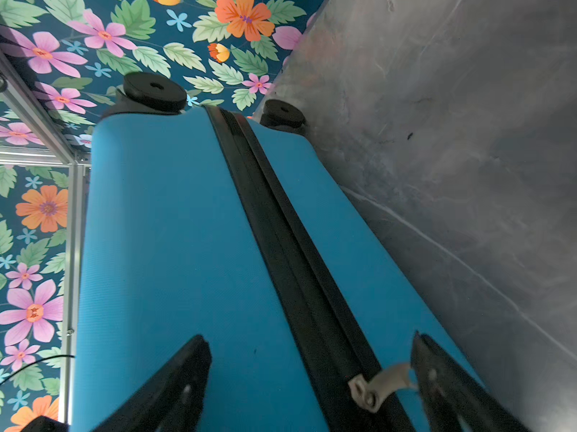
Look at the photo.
What's the distance to the spot at (475, 341) from the camera position? Tell me briefly.
Approximately 15.9 cm.

What's the distance to the spot at (478, 206) from the camera position? Tell me briefly.
Approximately 15.4 cm.

What's the distance to the spot at (393, 313) from the camera position? Tell me briefly.
Approximately 15.0 cm.

What's the distance to the spot at (73, 71) from the camera position? Tell me briefly.
Approximately 44.2 cm.

What's the distance to the spot at (118, 45) from the camera position? Tell me briefly.
Approximately 39.7 cm.

What's the distance to the spot at (491, 132) from the camera position? Tell me briefly.
Approximately 14.5 cm.

Is distance camera to the spot at (366, 403) smaller than 6 cm?
No.

What's the straight distance from the spot at (491, 132) over to the spot at (118, 45)? Tell me briefly.
About 51.0 cm apart.

